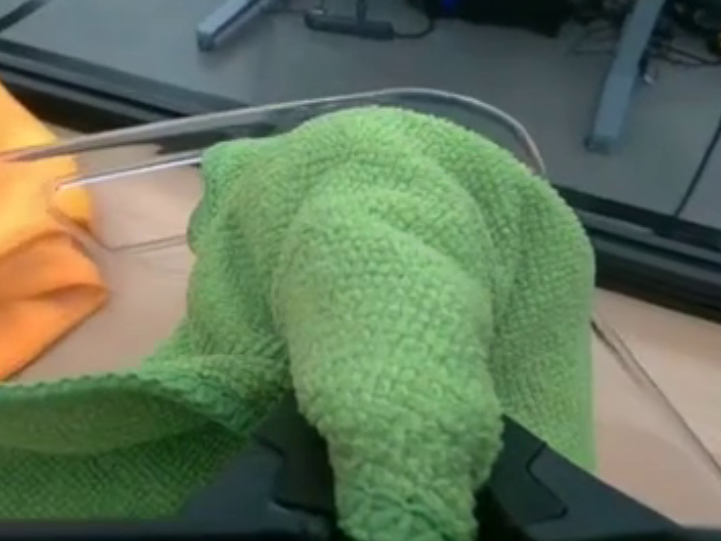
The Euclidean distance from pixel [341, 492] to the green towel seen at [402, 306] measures 2.4 cm.
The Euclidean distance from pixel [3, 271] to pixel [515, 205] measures 20.3 cm.
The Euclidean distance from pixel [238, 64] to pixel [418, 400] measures 200.6 cm.
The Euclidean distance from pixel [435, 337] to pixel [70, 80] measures 31.7 cm.
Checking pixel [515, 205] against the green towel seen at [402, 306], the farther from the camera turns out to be pixel [515, 205].
